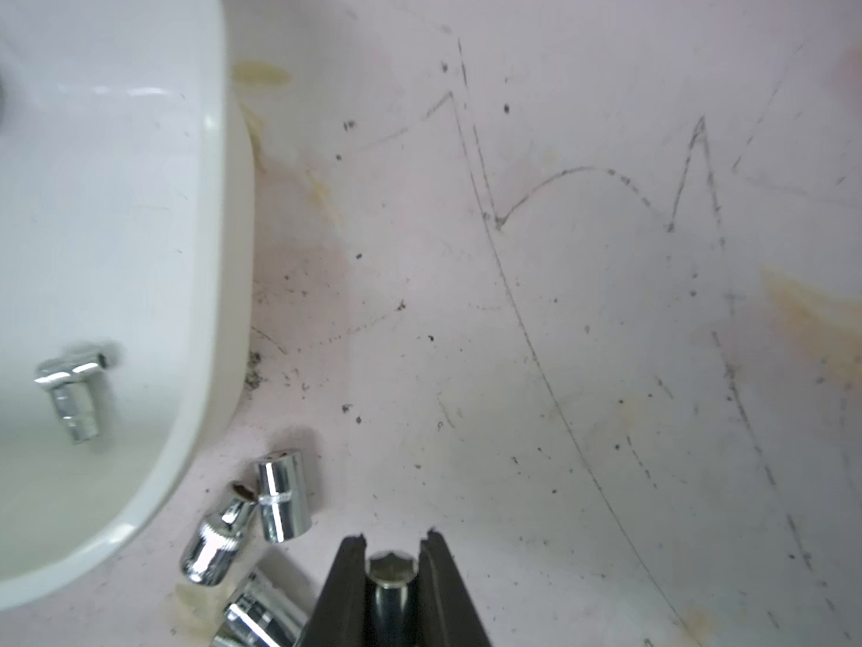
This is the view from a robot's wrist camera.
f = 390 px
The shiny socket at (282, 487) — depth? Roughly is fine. Approx. 5 in
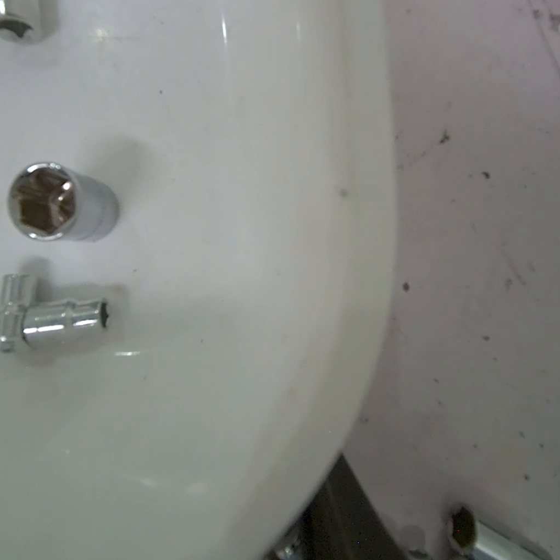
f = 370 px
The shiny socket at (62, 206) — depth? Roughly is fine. Approx. 3 in
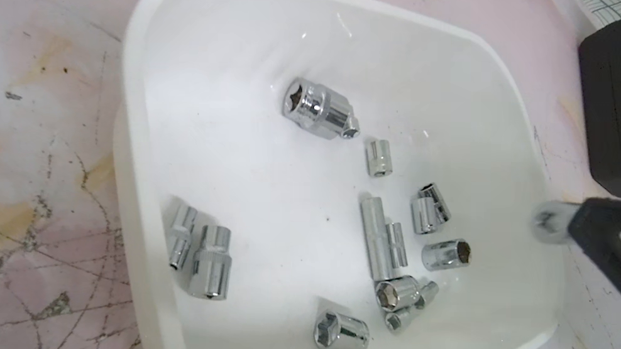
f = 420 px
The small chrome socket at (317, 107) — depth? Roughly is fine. Approx. 9 in
